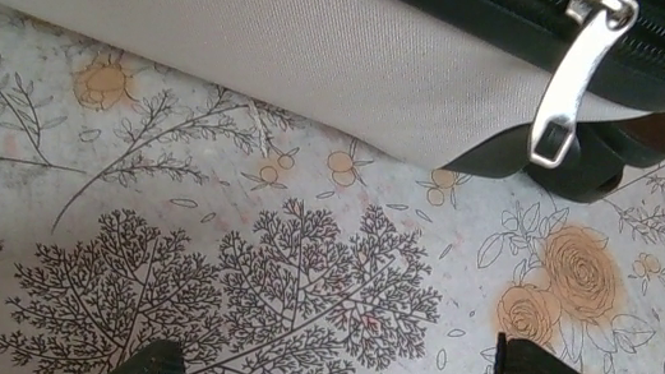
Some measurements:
Input: Scanning this image right to left, as in Arabic, would you reach the luggage before or after the centre?
Output: before
Input: Does the left side of the frame lie nearer to the luggage than the right side does?
Output: no
